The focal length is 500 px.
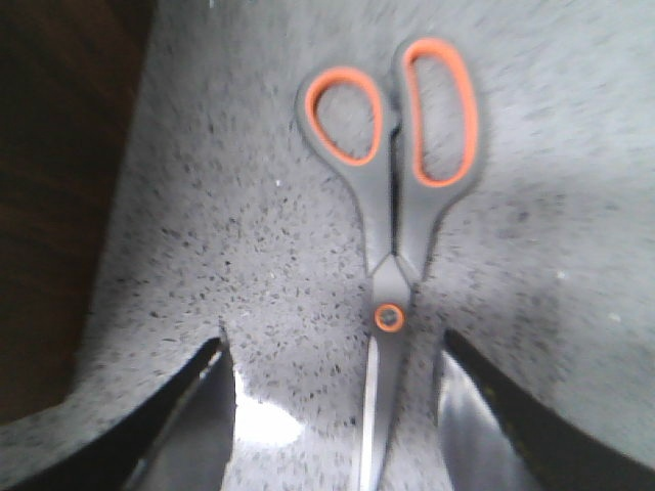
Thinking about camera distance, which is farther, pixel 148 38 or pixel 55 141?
pixel 148 38

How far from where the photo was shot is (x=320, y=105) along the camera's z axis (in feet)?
0.738

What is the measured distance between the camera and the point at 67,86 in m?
0.180

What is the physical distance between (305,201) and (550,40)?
0.131 m

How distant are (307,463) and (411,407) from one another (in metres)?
0.047

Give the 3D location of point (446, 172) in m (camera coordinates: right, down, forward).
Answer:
(0.049, -0.027, 0.214)

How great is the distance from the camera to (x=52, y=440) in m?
0.206

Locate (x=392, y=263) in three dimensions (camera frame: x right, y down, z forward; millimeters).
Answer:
(25, 12, 203)

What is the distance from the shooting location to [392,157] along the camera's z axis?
214mm

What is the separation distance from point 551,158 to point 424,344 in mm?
96

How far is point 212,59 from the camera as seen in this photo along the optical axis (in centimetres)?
23.3

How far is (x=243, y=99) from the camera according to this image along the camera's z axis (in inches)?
9.00

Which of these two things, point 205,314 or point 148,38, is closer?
point 205,314

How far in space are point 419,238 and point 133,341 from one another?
0.416ft

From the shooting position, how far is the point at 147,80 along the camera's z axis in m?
0.233

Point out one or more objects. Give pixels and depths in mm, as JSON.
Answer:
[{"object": "scissors", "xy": [394, 195], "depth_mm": 210}]

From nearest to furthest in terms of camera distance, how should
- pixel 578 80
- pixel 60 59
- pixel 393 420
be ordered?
pixel 60 59 < pixel 393 420 < pixel 578 80

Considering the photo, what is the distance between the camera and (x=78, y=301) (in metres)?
0.206
